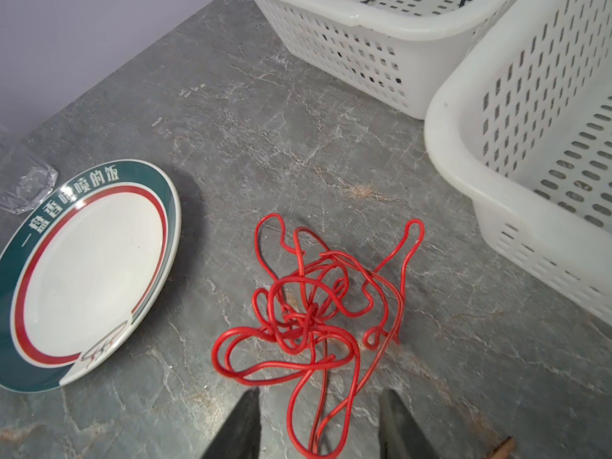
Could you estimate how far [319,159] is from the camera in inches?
10.94

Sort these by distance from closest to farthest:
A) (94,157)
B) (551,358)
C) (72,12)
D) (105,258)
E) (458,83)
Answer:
(458,83), (551,358), (105,258), (94,157), (72,12)

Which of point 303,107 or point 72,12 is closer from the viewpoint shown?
point 303,107

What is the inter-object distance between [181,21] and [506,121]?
0.50 meters

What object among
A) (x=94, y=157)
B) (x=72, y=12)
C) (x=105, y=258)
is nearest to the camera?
(x=105, y=258)

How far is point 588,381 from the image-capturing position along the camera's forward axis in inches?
6.21

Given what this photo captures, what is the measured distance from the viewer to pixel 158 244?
27.8cm

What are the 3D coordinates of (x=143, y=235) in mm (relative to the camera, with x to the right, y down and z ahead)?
(-150, 5, 290)

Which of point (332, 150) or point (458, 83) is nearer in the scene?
point (458, 83)

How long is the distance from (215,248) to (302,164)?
0.344 ft

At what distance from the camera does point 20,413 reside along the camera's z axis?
253 mm

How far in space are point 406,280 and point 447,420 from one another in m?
0.08

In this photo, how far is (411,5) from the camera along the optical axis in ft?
1.08

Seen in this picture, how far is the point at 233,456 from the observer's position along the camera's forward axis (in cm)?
7.1

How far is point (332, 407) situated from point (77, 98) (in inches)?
20.78

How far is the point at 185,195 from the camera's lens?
30.8cm

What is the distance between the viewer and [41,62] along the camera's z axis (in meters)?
0.44

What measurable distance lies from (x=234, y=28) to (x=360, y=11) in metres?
0.31

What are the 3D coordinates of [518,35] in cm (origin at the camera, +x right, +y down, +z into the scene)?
(10.0, -8.5, 14.0)

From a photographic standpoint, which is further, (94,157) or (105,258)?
(94,157)

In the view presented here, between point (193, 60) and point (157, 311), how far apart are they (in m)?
0.32

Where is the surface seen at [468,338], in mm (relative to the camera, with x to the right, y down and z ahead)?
(100, 62, 183)

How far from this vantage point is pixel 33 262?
0.31 metres
